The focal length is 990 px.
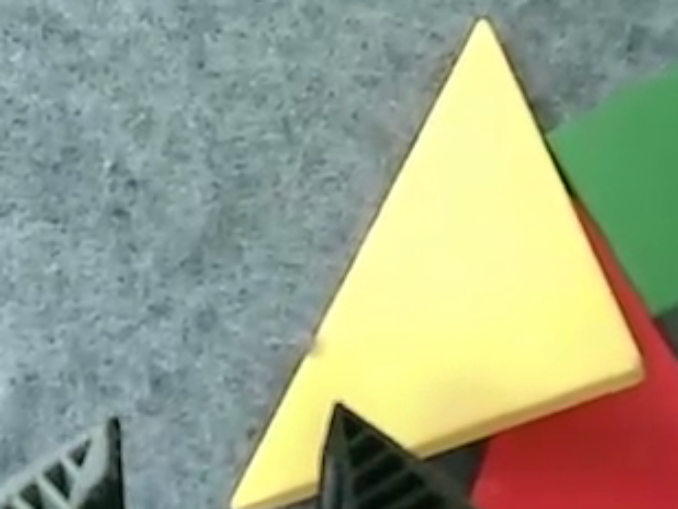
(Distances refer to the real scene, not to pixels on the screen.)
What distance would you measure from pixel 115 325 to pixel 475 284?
0.213 ft

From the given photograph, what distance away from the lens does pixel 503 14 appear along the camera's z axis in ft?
0.625

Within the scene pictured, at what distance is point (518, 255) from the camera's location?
161mm

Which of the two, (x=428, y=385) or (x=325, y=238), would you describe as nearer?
(x=428, y=385)

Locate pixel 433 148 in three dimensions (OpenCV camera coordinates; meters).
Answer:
(0.016, -0.018, 0.172)

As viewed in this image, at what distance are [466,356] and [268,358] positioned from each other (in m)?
0.036

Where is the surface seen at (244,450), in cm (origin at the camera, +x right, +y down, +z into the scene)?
(-1.6, 3.4, 17.0)

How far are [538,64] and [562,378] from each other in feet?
0.208

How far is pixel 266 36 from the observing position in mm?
191

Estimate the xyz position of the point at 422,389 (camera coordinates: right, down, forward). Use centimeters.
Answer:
(1.3, 2.1, 15.9)

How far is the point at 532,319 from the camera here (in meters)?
0.157

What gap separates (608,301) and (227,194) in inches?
2.75

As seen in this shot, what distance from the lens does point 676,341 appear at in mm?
173

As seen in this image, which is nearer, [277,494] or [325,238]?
[277,494]

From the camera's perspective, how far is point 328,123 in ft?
0.611

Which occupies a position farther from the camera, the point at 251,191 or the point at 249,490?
the point at 251,191

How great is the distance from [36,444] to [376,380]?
6.3 centimetres

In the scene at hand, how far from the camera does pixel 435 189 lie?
169mm

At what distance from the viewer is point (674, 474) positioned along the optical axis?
0.158 meters

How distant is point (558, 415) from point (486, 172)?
4.1cm

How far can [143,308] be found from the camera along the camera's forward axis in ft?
0.585
